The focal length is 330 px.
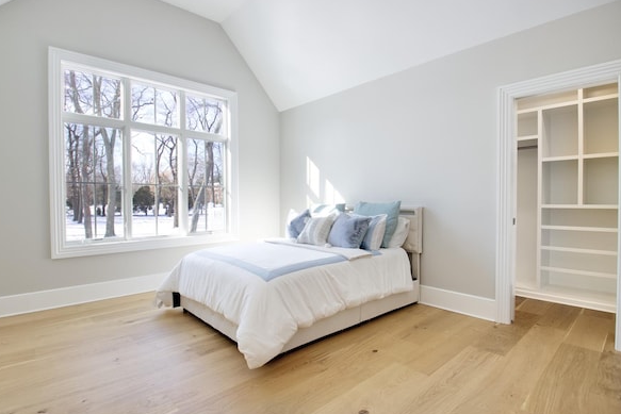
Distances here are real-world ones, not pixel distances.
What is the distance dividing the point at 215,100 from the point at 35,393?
3.64 metres

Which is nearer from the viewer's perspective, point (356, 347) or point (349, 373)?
point (349, 373)

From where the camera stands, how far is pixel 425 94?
10.9ft

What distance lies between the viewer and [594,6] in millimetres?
2348

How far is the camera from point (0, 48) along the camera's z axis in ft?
9.40

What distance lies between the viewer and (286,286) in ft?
7.09

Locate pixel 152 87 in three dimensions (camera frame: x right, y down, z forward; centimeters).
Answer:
(-186, -141, 387)

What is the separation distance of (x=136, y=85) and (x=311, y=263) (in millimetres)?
2994

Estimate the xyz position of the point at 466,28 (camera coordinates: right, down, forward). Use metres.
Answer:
(1.35, -1.55, 2.87)

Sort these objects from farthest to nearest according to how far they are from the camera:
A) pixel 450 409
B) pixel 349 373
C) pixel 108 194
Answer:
pixel 108 194
pixel 349 373
pixel 450 409

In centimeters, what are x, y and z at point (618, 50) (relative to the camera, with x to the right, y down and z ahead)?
(210, -107, 227)

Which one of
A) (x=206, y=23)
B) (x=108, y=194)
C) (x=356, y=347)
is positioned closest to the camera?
(x=356, y=347)

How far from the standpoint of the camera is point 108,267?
3.45 metres

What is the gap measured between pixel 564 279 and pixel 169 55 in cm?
523

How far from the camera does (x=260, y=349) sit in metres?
1.93

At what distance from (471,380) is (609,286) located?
8.76 feet

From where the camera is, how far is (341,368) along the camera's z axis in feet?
6.61

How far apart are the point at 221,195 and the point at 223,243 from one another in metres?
0.66

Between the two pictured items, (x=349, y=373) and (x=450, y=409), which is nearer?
(x=450, y=409)

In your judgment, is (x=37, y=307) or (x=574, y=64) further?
(x=37, y=307)

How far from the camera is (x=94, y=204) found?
345 centimetres

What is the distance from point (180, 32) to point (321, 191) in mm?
2597

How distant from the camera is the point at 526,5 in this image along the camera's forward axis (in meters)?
2.53
